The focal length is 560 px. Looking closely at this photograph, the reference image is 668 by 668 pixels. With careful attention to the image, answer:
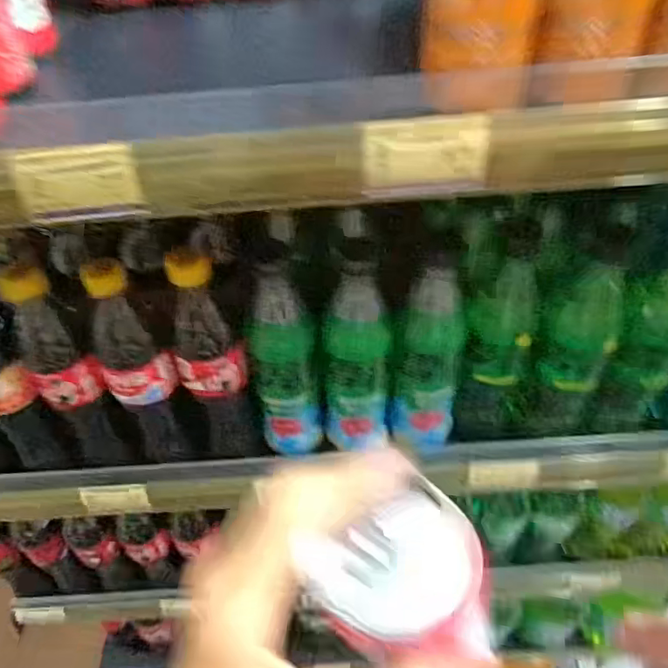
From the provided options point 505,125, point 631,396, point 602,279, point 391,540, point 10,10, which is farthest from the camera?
point 631,396

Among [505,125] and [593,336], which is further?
[593,336]

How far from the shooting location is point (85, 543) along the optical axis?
2.121ft

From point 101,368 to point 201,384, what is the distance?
83 millimetres

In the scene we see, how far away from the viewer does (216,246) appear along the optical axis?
19.39 inches

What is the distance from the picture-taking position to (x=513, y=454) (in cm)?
55.9

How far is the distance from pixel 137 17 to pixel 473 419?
493 mm

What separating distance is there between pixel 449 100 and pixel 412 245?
13.0 cm

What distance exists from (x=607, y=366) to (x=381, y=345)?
0.197 metres

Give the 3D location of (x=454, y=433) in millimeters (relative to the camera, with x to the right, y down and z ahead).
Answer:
(116, 96, 556)

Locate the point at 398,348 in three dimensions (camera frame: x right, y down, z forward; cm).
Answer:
(5.2, 1.1, 46.2)

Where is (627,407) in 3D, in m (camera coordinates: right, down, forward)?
(0.268, 0.067, 0.531)

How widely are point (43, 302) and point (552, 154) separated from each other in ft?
1.219

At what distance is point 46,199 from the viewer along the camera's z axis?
0.994 feet

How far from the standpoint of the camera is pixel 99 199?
31.2cm

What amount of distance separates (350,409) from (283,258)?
153mm

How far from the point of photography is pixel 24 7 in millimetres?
376

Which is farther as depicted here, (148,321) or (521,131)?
(148,321)

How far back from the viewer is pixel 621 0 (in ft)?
0.920

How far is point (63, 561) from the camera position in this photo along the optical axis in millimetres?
698

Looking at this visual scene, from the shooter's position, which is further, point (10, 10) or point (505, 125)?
point (10, 10)

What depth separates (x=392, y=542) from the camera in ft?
0.701

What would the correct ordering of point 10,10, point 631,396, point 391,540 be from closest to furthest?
point 391,540, point 10,10, point 631,396
